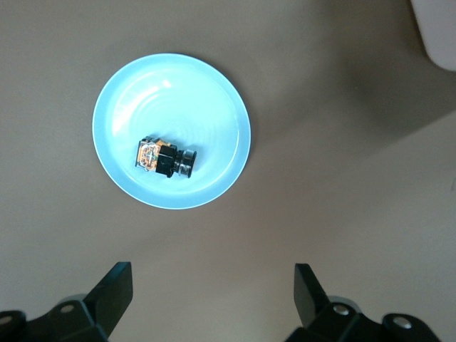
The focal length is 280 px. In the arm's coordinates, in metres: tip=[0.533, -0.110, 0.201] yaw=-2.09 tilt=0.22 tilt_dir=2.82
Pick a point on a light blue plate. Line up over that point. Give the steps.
Light blue plate: pixel (172, 97)
Spot straight below the gripper: (214, 175)
Gap right in the image: about -0.048 m
Gap up in the image: about 0.097 m
Image right, in the arm's axes = (cos(yaw), sin(yaw)) = (cos(-2.09), sin(-2.09)) = (-0.496, -0.868)
Image up, in the arm's axes = (-sin(yaw), cos(yaw)) = (0.868, -0.496)
Move = gap right * image right + gap up * image up = -0.048 * (-0.496, -0.868) + 0.097 * (0.868, -0.496) = (0.108, -0.006) m
Target = tip + move = (0.533, -0.110) + (0.108, -0.006) = (0.641, -0.116) m
Length of the move = sqrt(0.108^2 + (-0.006)^2) = 0.108 m
Lined up before the move (within 0.02 m)? 0.108 >= 0.02, so no
